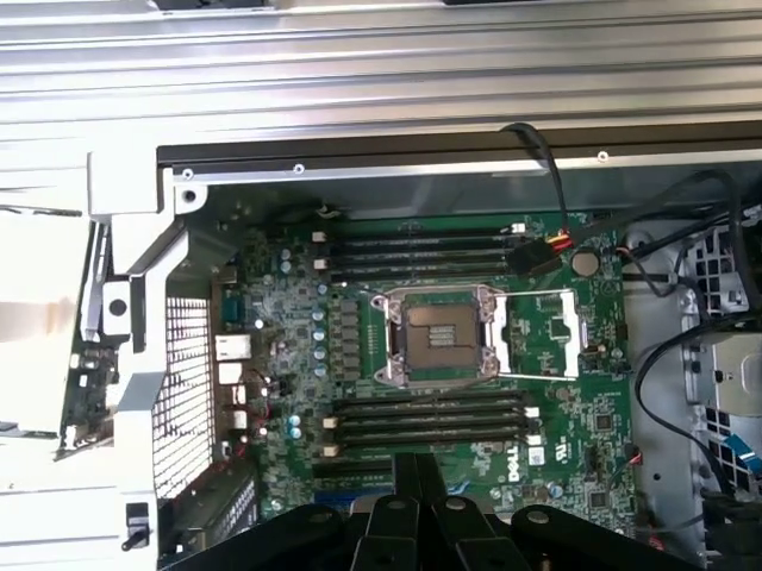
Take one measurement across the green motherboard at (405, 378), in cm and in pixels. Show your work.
Actual span ≈ 28.1 cm
Edges: (254, 383), (628, 372)
Apparent span = √((628 − 254)² + (383 − 372)²) = 374 px
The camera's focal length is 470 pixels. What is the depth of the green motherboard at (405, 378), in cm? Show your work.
Distance = focal length × actual span ÷ apparent span = 470 × 28.1 ÷ 374 = 35.3 cm
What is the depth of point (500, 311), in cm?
34.8
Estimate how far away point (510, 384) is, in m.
0.357
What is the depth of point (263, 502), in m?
0.353
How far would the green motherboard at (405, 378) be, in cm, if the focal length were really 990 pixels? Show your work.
Distance = focal length × actual span ÷ apparent span = 990 × 28.1 ÷ 374 = 74.4 cm
